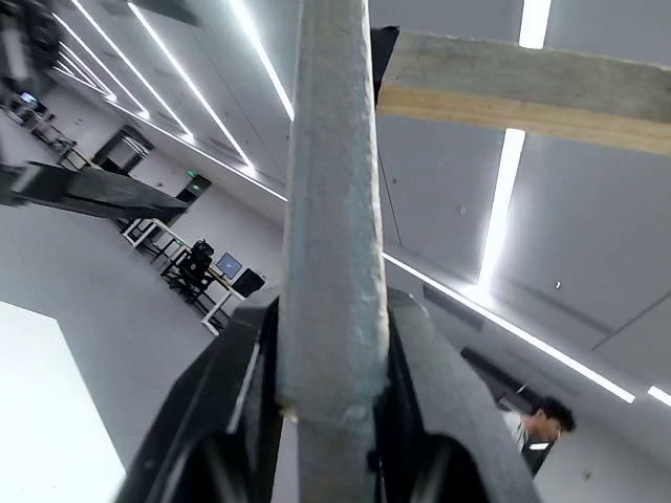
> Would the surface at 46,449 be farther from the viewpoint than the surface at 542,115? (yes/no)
yes
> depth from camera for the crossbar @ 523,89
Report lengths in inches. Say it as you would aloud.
six inches
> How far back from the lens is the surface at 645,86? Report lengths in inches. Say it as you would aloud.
six inches
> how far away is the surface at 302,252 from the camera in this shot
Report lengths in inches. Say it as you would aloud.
three inches
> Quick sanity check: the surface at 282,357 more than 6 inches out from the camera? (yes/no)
no
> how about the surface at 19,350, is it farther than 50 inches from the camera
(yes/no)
no
